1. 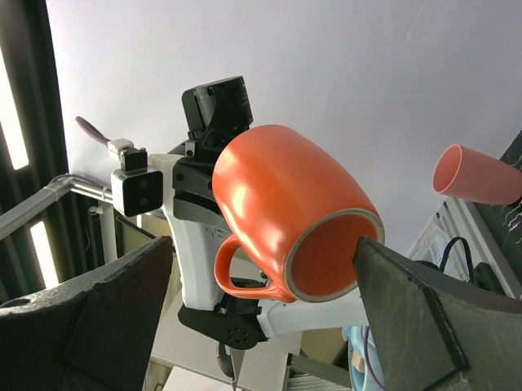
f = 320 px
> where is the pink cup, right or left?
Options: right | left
right
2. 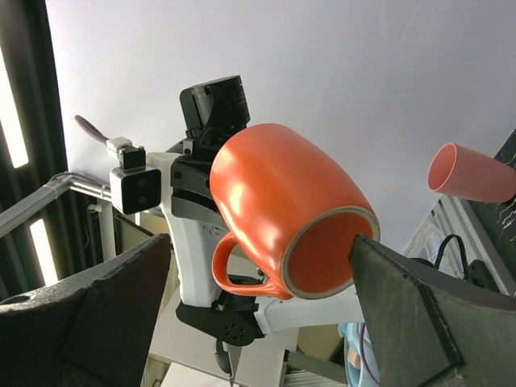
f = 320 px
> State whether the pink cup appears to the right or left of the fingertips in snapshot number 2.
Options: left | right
right
